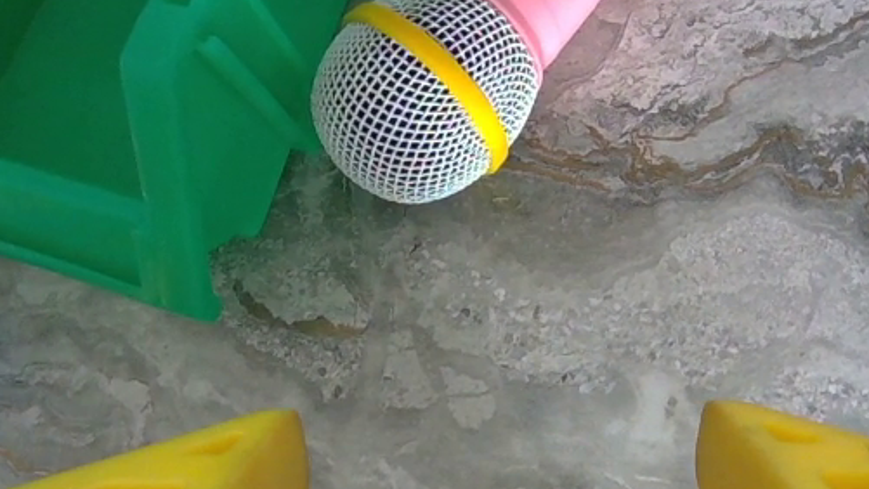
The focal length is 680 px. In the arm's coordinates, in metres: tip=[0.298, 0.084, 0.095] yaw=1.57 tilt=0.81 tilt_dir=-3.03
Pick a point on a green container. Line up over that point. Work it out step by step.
Green container: pixel (198, 96)
Spot straight below the gripper: (539, 439)
Gap right in the image ≈ -0.059 m
Gap up in the image ≈ 0.063 m
Image right, in the arm's axes = (cos(yaw), sin(yaw)) = (cos(1.57), sin(1.57)) = (0.001, 1.000)
Image up, in the arm's axes = (-sin(yaw), cos(yaw)) = (-1.000, 0.001)
Move = gap right × image right + gap up × image up = -0.059 × (0.001, 1.000) + 0.063 × (-1.000, 0.001) = (-0.063, -0.059) m
Target = tip + move = (0.298, 0.084) + (-0.063, -0.059) = (0.235, 0.025) m
Length of the move = √((-0.063)² + (-0.059)²) = 0.086 m
Already lined up (within 0.02 m)? 0.086 ≥ 0.02, so no
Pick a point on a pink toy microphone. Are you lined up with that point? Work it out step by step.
Pink toy microphone: pixel (458, 61)
Spot straight below the gripper: (539, 439)
Gap right in the image ≈ -0.012 m
Gap up in the image ≈ 0.078 m
Image right, in the arm's axes = (cos(yaw), sin(yaw)) = (cos(1.57), sin(1.57)) = (0.001, 1.000)
Image up, in the arm's axes = (-sin(yaw), cos(yaw)) = (-1.000, 0.001)
Move = gap right × image right + gap up × image up = -0.012 × (0.001, 1.000) + 0.078 × (-1.000, 0.001) = (-0.078, -0.012) m
Target = tip + move = (0.298, 0.084) + (-0.078, -0.012) = (0.220, 0.072) m
Length of the move = √((-0.078)² + (-0.012)²) = 0.079 m
Lined up (within 0.02 m)? 0.079 ≥ 0.02, so no
